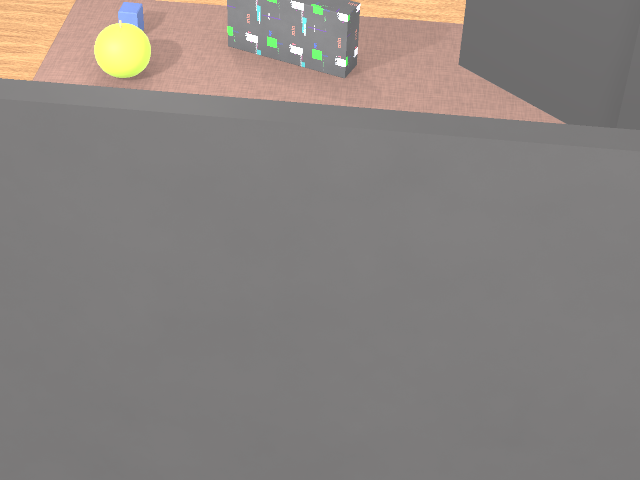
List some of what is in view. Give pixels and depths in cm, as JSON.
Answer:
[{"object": "box", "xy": [298, 32], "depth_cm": 151.7}]

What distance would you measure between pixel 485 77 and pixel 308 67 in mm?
258

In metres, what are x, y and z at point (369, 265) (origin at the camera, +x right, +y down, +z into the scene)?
(0.028, 0.015, 0.682)

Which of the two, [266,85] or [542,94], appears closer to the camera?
[542,94]

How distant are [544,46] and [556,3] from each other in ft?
0.181

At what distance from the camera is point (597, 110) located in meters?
1.285

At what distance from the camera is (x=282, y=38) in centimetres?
153.4

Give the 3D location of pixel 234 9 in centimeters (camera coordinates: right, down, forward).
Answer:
(-11.0, -29.7, 154.1)

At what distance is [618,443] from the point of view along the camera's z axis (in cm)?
75.5

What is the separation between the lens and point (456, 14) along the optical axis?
3.431 m

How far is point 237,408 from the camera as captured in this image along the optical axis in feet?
2.526

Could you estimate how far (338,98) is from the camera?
1.492 metres

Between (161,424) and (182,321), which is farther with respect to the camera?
(161,424)

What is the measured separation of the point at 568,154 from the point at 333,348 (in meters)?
0.195

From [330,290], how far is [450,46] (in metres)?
0.961

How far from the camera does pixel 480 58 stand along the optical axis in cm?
138.6

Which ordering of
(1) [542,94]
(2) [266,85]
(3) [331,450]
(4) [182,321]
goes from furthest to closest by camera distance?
(2) [266,85] → (1) [542,94] → (3) [331,450] → (4) [182,321]

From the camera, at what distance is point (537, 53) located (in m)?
1.316
